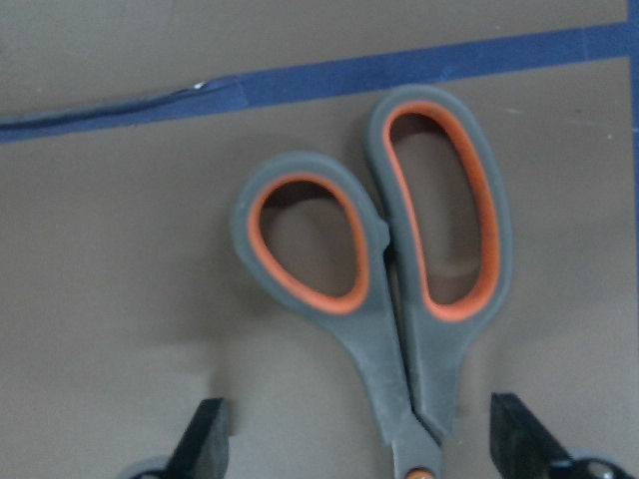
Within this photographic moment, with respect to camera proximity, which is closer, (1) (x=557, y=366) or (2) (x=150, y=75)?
(2) (x=150, y=75)

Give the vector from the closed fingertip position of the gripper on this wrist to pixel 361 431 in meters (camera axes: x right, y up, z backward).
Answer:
(0.001, -0.003, 0.012)

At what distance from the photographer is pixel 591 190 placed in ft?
0.468

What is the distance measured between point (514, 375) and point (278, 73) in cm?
11.9

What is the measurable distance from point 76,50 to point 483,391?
6.26 inches

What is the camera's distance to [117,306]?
13.8 cm

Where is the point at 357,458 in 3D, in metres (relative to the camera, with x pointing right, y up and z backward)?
(0.012, -0.070, -0.150)

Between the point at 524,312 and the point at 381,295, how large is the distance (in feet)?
0.160

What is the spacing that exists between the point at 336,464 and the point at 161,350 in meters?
0.067

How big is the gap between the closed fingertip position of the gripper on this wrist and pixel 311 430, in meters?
0.020

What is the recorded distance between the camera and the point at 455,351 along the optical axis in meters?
0.141

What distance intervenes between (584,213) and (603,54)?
4.7 cm

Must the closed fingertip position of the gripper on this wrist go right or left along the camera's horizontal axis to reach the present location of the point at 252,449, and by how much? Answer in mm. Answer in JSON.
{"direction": "left", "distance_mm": 34}

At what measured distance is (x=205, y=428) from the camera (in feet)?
0.416

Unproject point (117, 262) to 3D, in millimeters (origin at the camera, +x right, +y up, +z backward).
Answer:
(-60, -6, -136)

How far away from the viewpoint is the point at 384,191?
134 millimetres

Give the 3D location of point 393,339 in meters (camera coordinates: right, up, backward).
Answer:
(0.022, -0.030, -0.140)

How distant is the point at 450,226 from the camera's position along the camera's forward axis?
0.464 ft

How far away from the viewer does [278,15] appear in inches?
5.11

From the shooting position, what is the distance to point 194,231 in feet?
0.448

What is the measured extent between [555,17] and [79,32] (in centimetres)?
13.5

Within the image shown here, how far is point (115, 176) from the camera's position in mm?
133
